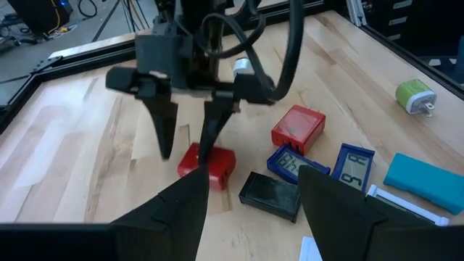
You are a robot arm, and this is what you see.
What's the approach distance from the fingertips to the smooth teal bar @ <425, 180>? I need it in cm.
9.9
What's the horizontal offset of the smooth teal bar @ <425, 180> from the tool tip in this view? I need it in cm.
right: 17.4
